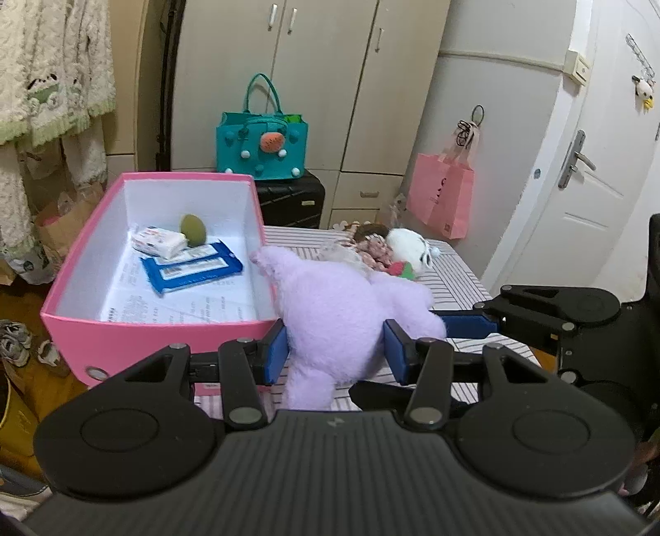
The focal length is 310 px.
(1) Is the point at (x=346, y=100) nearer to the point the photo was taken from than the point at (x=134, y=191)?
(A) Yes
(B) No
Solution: (B)
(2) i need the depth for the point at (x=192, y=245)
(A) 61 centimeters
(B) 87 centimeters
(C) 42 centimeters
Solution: (C)
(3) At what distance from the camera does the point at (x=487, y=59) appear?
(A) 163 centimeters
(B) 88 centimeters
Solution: (B)
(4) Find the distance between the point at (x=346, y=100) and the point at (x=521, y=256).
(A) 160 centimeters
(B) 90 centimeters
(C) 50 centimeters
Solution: (B)
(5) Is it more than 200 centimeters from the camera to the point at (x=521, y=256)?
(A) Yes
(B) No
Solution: (B)
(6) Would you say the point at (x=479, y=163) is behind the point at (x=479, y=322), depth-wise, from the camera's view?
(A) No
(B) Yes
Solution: (B)
